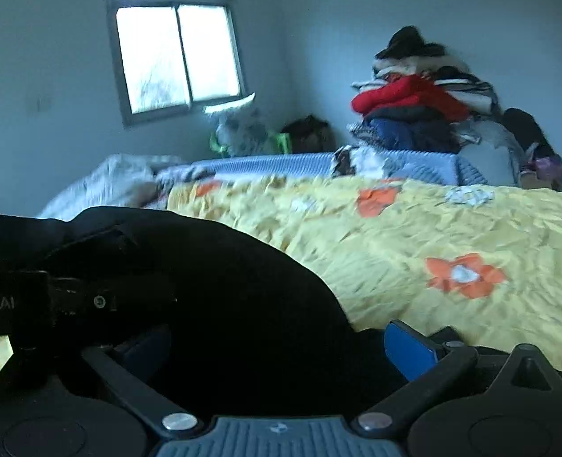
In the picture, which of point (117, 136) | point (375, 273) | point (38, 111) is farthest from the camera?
point (117, 136)

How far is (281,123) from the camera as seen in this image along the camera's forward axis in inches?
112.91

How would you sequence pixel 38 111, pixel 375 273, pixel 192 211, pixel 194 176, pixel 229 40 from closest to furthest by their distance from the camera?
1. pixel 375 273
2. pixel 192 211
3. pixel 194 176
4. pixel 38 111
5. pixel 229 40

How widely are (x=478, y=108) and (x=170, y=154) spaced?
2.046 m

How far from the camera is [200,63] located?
233.6 centimetres

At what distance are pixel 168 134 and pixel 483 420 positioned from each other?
2.409 meters

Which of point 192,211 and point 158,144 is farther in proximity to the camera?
point 158,144

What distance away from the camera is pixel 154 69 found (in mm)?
2097

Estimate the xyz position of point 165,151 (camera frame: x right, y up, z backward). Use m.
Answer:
(-0.810, 0.547, -2.192)

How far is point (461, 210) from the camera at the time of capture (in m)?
0.503

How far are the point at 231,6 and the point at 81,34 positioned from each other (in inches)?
52.20

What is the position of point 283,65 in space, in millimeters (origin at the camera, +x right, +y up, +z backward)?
(23, 1520, -2834)

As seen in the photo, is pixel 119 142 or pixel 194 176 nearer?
pixel 194 176

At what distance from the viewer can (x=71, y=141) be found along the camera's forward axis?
1734mm

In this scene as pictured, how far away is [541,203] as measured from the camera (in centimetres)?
46.2

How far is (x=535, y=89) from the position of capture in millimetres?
1565

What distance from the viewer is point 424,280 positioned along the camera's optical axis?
34.1 centimetres

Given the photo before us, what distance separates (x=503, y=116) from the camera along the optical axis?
5.720 ft

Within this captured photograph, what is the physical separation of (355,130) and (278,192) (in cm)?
122.9

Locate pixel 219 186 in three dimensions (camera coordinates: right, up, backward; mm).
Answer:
(-178, 123, -944)

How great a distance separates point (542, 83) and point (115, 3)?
2958mm

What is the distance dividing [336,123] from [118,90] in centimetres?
178.9

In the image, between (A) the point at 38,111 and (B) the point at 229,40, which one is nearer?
(A) the point at 38,111
